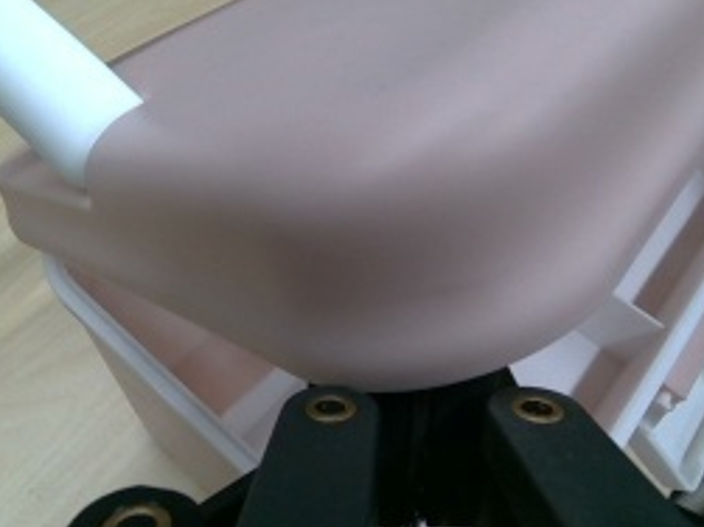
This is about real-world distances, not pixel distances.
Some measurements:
Question: Measure the spot at pixel <607, 472> to the spot at pixel <124, 147>, straight line. No need to be exact.
Answer: 8 centimeters

Question: Can you tell how far the spot at pixel <517, 343> is from the camera? No need to be exact.
Answer: 8 centimeters

Question: Estimate, in the real 3D scene, the distance from the spot at pixel <65, 351> to the spot at pixel <517, 343>. No need to be exact.
Answer: 26 centimeters

Question: what depth is the spot at pixel <318, 301> at
No need to be exact.
Answer: 8 centimeters

Question: What is the distance between the camera and the spot at pixel <124, 147>? No need to be exact.
Answer: 9 centimeters

Question: How far from the camera would you say the spot at pixel <222, 276> is? No need to be exact.
Answer: 9 centimeters

Question: Let me check the distance from the spot at pixel <222, 276> to the spot at pixel <450, 385>. No need to be exact.
Answer: 4 centimeters

